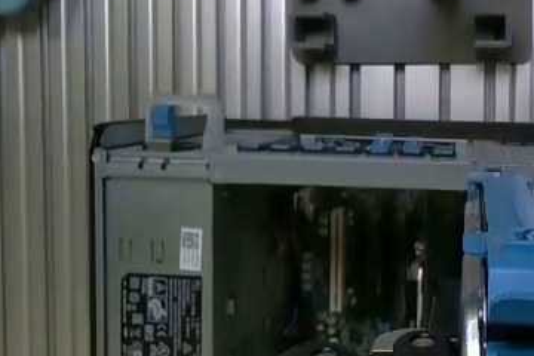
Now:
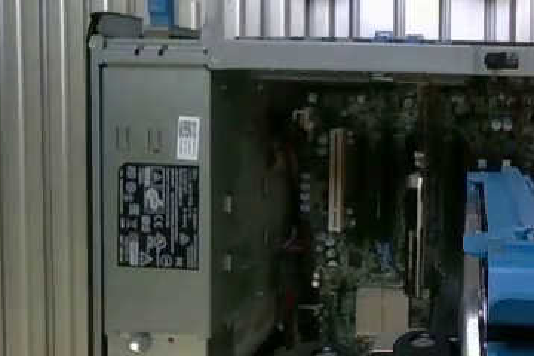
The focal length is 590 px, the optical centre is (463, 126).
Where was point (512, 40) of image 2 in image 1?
[511, 120]
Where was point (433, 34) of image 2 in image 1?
[434, 114]
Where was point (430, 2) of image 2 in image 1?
[430, 78]
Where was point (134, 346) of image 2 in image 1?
out of view
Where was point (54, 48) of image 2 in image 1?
[56, 123]
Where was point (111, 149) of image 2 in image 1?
[115, 259]
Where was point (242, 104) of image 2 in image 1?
[244, 203]
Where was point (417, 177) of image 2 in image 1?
[417, 267]
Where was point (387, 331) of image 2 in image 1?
out of view
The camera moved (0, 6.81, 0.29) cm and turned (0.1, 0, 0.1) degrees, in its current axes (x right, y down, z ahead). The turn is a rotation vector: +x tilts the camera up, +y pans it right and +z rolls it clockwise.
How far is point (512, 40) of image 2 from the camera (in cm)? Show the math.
Same point in image 1: (511, 120)
Lens distortion: small
Without the rotation = (511, 120) rotated by (-0.1, 0, -0.1) degrees = (511, 121)
Shift in y = 121 - 40 = 81 px
Pixels from centre = 121 - 126 = -5 px
Depth = (focal length × move down - pixels from centre × move ahead) / shift = (590 × 6.81 - (-5) × 0.29) / 81 = (4017.9 - (-1.45)) / 81 = 4019.35 / 81 = 49.6 cm
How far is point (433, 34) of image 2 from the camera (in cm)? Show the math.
Same point in image 1: (434, 114)
Lens distortion: small
Without the rotation = (434, 114) rotated by (-0.1, 0, -0.1) degrees = (434, 115)
Shift in y = 115 - 34 = 81 px
Pixels from centre = 115 - 126 = -11 px
Depth = (focal length × move down - pixels from centre × move ahead) / shift = (590 × 6.81 - (-11) × 0.29) / 81 = (4017.9 - (-3.19)) / 81 = 4021.09 / 81 = 49.6 cm
